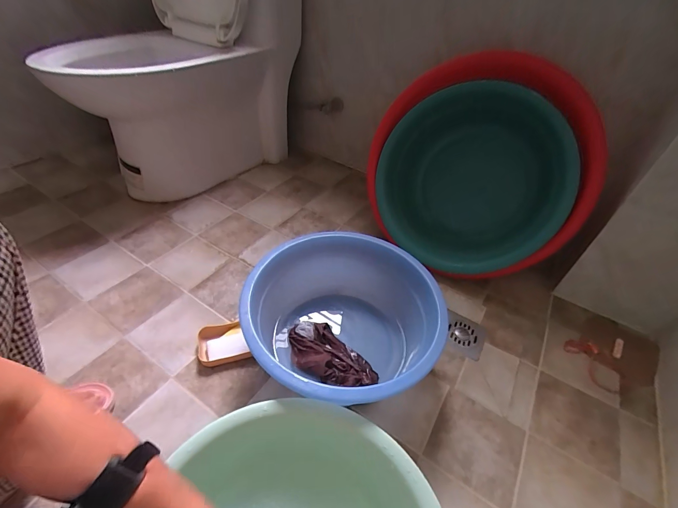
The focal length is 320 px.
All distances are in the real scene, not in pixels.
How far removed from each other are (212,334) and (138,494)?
375mm

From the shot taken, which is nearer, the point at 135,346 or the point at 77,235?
the point at 135,346

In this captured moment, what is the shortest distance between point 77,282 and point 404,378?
765 mm

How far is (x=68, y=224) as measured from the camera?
900 millimetres

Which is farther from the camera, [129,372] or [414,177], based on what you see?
[414,177]

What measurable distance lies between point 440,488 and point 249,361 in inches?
15.78

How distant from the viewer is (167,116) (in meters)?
0.832

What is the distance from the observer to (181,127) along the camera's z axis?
870mm

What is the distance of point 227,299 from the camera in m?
0.754

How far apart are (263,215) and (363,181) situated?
0.375 meters

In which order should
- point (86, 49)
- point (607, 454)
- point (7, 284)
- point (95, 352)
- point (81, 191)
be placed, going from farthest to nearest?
point (81, 191)
point (86, 49)
point (95, 352)
point (607, 454)
point (7, 284)

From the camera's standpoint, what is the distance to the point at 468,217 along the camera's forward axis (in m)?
1.073

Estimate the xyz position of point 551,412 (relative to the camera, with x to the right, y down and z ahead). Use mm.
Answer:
(408, 303, 620)

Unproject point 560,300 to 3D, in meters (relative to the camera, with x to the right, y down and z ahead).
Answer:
(0.565, 0.120, 0.827)

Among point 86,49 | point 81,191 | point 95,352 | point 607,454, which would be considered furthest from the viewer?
point 81,191

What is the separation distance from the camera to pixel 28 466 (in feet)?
0.889

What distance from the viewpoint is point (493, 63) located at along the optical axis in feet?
2.465

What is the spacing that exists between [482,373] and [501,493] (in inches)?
8.24

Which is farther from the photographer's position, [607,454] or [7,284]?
[607,454]

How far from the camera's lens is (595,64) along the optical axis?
0.748m

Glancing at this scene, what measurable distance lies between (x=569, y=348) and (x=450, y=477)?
16.31 inches

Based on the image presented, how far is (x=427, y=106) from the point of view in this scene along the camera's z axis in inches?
32.91

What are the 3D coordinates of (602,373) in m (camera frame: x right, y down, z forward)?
(0.558, 0.252, 0.686)
